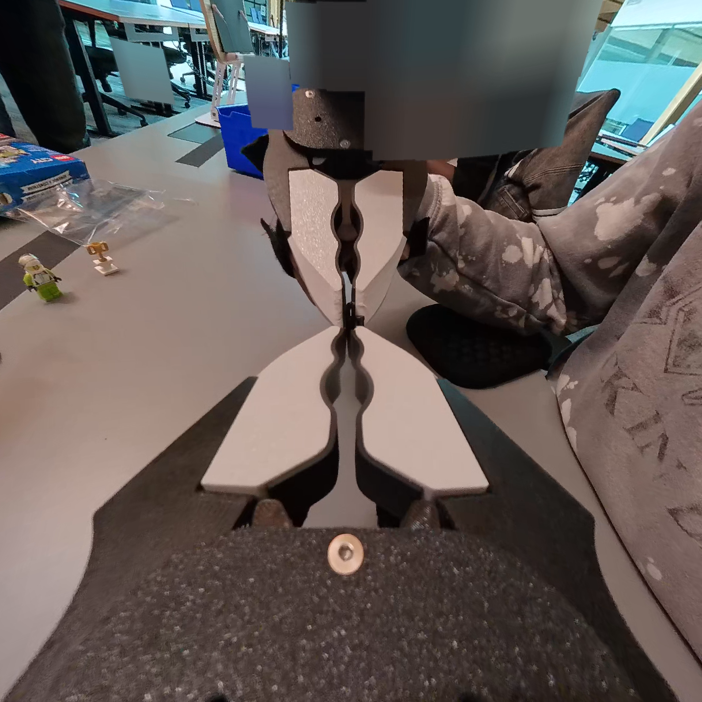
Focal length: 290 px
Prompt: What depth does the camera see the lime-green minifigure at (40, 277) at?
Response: approximately 0.274 m

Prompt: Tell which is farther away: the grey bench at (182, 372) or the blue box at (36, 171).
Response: the blue box

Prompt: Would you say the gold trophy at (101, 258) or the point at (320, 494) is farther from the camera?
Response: the gold trophy at (101, 258)

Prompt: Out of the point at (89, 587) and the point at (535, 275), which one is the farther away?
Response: the point at (535, 275)

